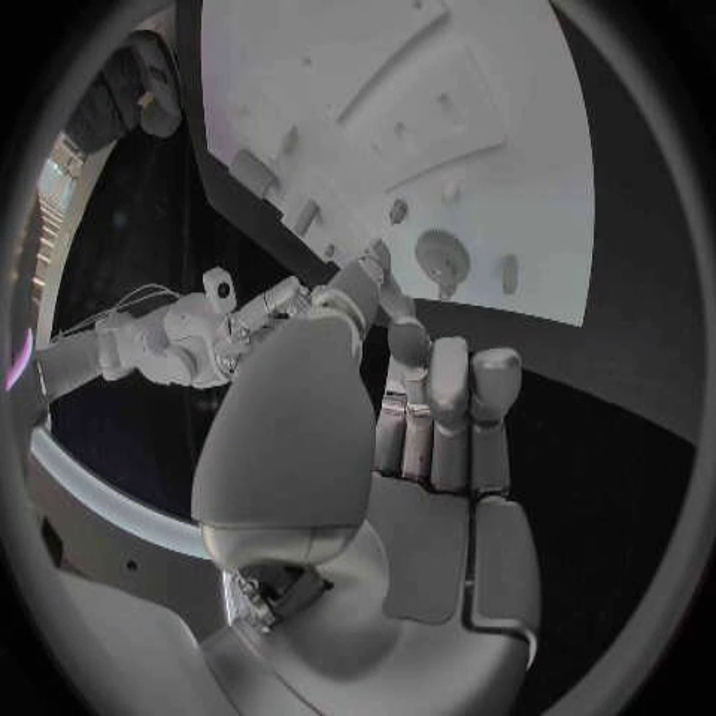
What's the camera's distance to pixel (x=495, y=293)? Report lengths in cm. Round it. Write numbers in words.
twenty centimetres
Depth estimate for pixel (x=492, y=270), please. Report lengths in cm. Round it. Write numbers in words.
seventeen centimetres
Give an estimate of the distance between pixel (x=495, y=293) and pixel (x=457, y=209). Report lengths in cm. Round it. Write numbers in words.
ten centimetres
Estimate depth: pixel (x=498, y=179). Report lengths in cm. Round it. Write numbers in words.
ten centimetres
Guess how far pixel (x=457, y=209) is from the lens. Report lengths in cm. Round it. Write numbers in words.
fourteen centimetres
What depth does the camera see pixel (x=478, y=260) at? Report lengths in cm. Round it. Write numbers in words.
eighteen centimetres
